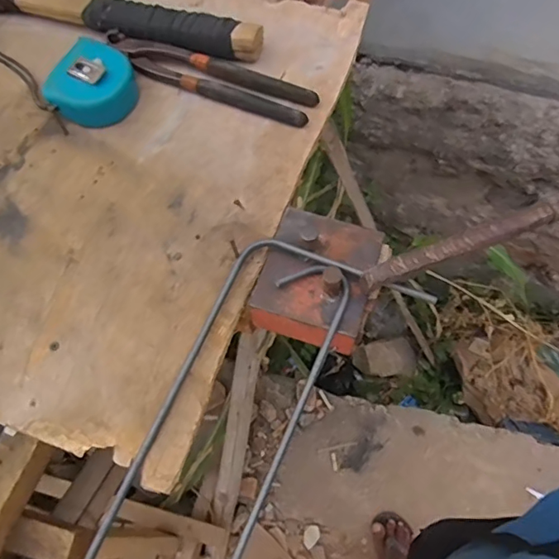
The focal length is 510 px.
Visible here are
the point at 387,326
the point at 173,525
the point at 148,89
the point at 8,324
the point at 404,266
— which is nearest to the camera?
the point at 404,266

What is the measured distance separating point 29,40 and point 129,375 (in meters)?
0.388

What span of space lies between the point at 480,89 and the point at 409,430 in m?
0.877

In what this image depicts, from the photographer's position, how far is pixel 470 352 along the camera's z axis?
72.04 inches

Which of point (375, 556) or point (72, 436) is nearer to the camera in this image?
point (72, 436)

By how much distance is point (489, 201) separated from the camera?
152.1 centimetres

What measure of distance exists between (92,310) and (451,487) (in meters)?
1.132

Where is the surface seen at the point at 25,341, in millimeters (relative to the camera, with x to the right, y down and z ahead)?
(-206, 51, 413)

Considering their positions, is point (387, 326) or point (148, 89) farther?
point (387, 326)

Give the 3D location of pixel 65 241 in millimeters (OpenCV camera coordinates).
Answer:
(-187, -34, 446)

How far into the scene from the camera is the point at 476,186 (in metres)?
1.485

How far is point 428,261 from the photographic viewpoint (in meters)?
0.366

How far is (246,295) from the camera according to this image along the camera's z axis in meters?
0.421

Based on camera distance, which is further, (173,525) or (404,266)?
(173,525)

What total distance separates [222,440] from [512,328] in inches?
33.90

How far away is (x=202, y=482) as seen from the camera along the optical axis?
4.037ft

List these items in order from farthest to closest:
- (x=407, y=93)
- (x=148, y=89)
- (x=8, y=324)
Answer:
(x=407, y=93) > (x=148, y=89) > (x=8, y=324)

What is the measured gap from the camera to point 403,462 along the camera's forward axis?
1.295 m

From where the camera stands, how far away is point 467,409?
68.38 inches

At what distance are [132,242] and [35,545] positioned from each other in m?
0.290

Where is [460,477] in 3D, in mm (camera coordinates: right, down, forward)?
(451, 494, 1270)

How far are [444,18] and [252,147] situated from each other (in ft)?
2.901

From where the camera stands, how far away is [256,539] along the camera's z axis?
1230 mm
